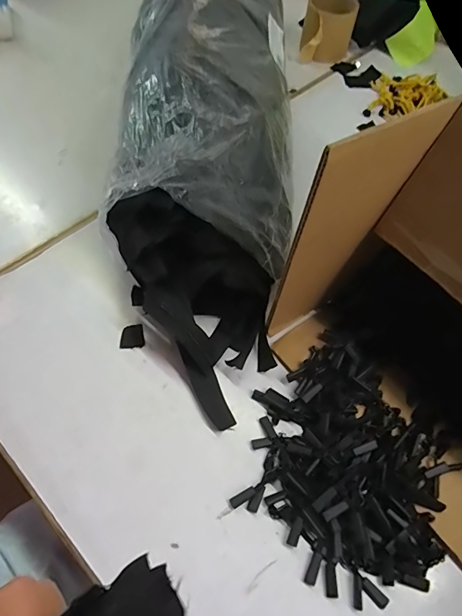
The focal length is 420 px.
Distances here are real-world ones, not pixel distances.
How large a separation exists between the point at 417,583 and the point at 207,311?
12.08 inches

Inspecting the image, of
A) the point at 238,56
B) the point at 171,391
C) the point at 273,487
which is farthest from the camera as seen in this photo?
the point at 238,56

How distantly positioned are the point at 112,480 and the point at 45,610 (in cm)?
17.7

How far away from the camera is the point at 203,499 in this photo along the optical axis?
36.7 centimetres

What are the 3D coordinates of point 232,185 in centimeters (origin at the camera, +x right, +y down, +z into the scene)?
(0.1, -11.3, 38.5)

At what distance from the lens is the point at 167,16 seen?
1.602 ft

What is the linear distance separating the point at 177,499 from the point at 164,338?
15.8cm

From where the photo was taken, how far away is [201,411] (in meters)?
0.409

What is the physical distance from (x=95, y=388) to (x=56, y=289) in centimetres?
12.5

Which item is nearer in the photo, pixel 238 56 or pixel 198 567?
pixel 198 567

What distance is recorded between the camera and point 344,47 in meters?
0.733

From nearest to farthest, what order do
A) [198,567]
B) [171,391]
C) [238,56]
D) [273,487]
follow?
[198,567] < [273,487] < [171,391] < [238,56]

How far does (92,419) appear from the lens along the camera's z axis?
39.4 centimetres

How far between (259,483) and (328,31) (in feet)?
2.330

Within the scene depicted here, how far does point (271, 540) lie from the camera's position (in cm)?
35.5

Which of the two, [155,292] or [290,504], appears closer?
[290,504]

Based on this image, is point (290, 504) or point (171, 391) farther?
point (171, 391)

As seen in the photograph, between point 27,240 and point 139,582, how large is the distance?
43.5 centimetres

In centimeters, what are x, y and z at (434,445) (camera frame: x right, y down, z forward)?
(19.5, 13.1, 40.1)

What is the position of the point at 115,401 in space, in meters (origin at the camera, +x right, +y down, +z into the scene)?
(-0.112, 0.091, 0.404)

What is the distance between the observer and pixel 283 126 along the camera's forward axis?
0.496m

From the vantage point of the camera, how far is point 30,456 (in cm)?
37.2

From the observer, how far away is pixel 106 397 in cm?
40.5
